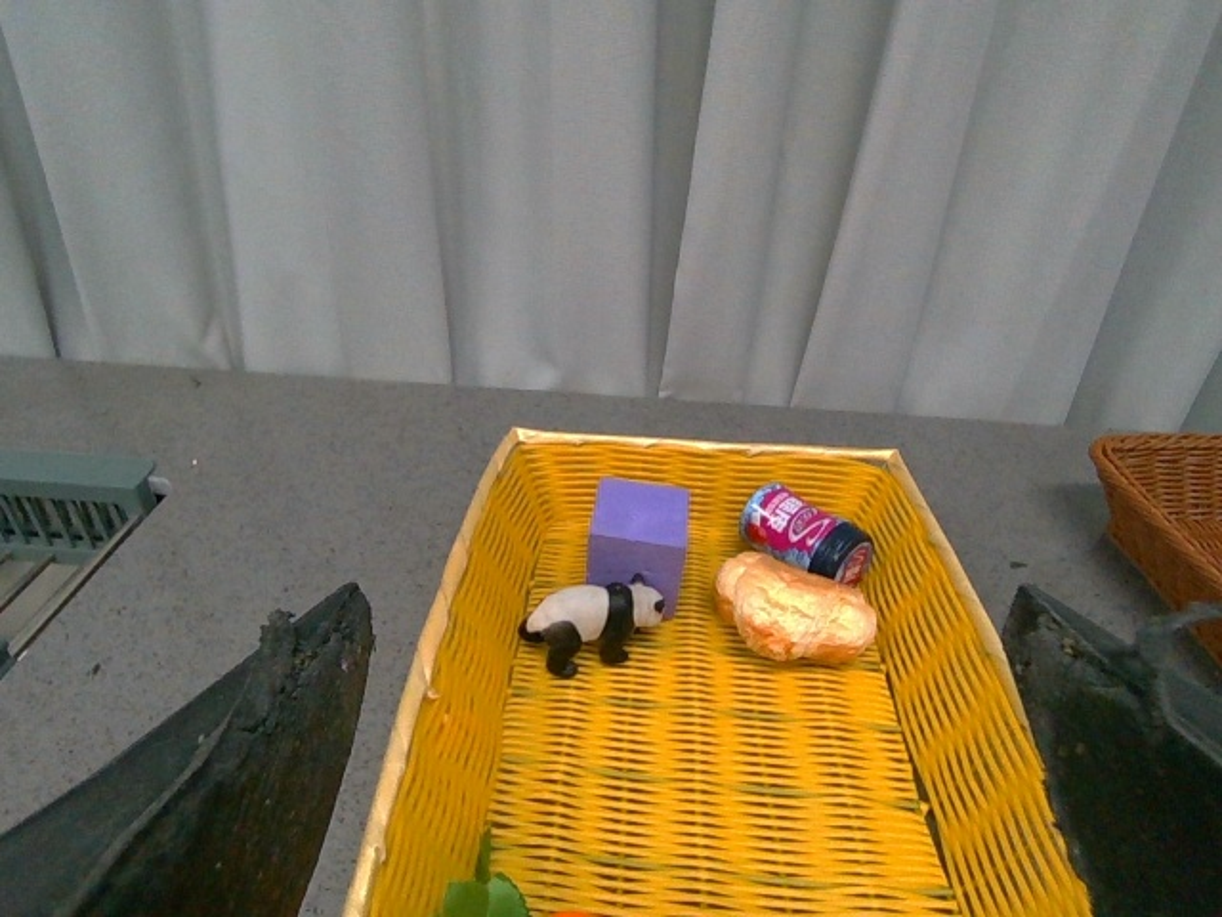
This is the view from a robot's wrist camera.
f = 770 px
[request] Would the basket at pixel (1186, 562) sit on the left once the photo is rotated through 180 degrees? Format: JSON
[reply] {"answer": "yes"}
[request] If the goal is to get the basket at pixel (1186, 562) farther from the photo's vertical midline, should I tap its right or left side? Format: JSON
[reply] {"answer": "left"}
